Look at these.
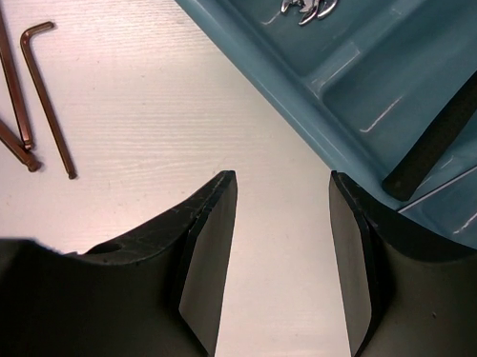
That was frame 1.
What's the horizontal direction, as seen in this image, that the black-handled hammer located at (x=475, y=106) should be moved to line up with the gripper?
left

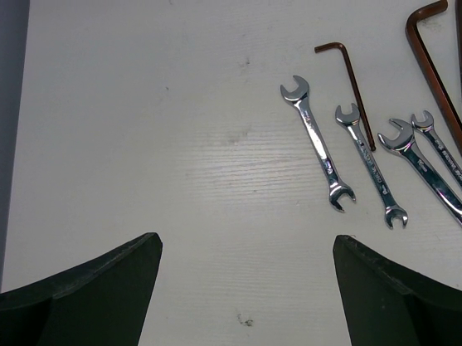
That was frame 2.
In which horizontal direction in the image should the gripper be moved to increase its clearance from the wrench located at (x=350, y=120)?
left

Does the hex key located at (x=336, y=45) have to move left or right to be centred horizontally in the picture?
left

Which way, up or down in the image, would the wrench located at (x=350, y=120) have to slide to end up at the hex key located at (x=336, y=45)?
up

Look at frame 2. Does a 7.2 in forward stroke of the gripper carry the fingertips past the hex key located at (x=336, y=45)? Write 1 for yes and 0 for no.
0

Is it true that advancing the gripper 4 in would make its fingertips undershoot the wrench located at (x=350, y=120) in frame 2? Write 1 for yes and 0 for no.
1

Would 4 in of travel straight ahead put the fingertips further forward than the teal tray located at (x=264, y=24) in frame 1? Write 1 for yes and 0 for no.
0

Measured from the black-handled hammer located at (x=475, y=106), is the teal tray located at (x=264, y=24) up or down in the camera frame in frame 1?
up

